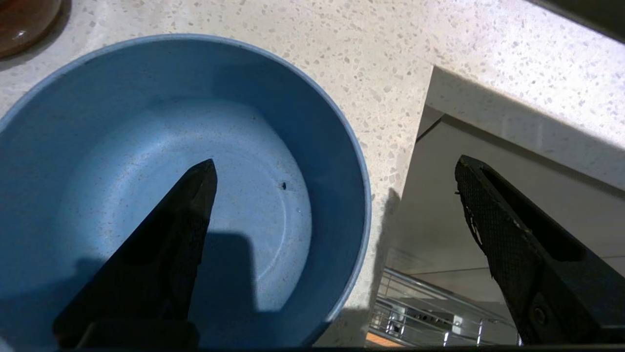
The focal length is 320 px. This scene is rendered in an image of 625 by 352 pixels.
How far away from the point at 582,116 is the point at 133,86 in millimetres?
266

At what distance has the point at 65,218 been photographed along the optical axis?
130mm

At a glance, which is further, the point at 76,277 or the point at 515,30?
the point at 515,30

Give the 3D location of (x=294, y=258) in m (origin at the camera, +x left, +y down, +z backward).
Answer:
(0.009, 0.037, -0.152)

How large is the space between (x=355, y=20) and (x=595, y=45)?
0.178 meters

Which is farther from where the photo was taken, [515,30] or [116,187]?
[515,30]

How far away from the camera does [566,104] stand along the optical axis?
209mm

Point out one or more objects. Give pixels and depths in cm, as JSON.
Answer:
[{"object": "tabletop", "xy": [390, 63], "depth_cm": 19.5}, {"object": "blue bowl", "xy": [147, 162], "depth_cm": 15.1}]

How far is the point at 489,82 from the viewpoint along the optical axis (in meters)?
0.204

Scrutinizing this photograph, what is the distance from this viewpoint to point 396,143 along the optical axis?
17.9 centimetres

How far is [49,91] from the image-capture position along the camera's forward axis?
0.111 metres

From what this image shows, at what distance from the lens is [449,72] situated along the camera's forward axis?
0.665 ft

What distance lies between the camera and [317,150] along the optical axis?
0.487ft

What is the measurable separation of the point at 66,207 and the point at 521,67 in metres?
0.270

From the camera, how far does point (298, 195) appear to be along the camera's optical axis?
0.521 ft

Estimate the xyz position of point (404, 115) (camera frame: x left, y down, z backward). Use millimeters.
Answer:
(-54, -38, -186)

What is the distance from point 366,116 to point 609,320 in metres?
0.138

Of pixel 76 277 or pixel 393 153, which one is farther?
pixel 393 153
